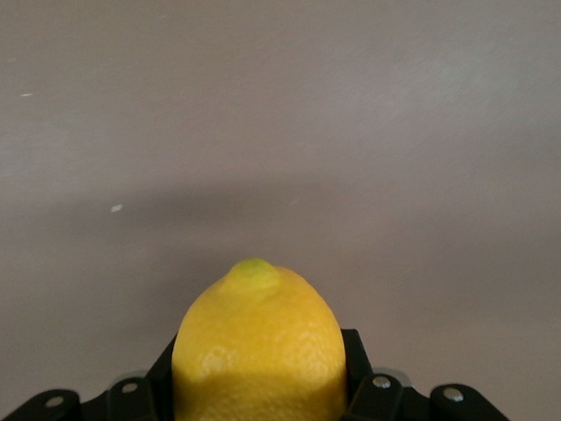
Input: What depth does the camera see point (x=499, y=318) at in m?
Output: Around 0.281 m.
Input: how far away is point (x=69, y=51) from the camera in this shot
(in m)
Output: About 0.269 m from the camera.
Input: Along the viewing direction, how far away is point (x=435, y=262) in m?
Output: It's about 0.277 m away.
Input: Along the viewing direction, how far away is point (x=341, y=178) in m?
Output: Around 0.272 m.
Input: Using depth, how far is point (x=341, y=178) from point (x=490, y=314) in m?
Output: 0.155 m or so.
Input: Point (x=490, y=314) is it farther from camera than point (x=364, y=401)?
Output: yes
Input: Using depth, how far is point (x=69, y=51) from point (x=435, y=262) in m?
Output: Close to 0.306 m.
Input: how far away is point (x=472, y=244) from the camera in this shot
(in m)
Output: Looks like 0.273 m.
